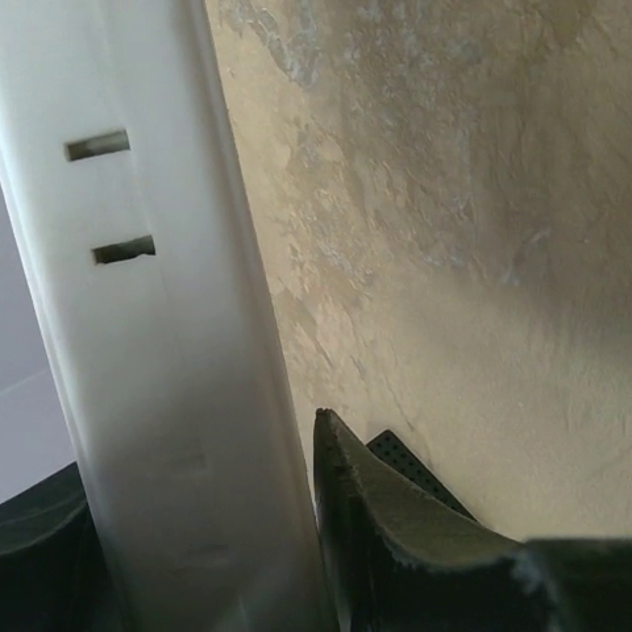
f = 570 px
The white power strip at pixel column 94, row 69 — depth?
6.5 cm
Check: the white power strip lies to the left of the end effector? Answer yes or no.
yes
